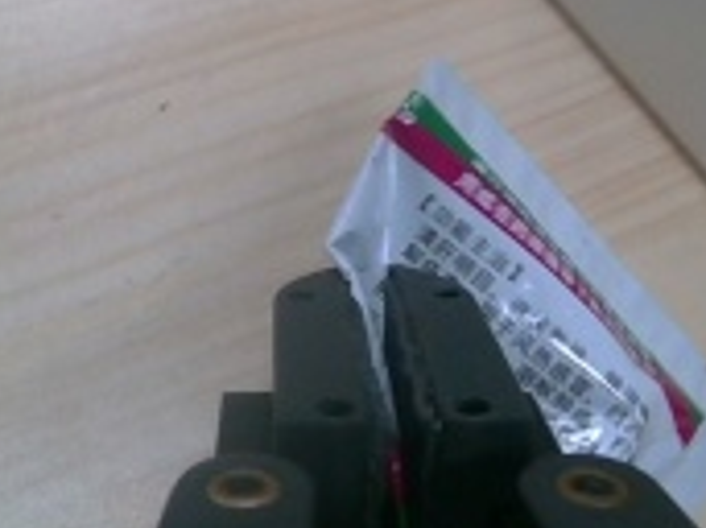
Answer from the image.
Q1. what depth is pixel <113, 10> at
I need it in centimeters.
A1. 14.5 centimeters

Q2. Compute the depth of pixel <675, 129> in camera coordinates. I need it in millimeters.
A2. 159 millimeters

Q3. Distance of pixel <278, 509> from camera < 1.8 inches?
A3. no

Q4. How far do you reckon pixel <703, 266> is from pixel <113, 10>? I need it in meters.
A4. 0.104 meters

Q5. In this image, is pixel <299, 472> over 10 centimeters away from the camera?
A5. no

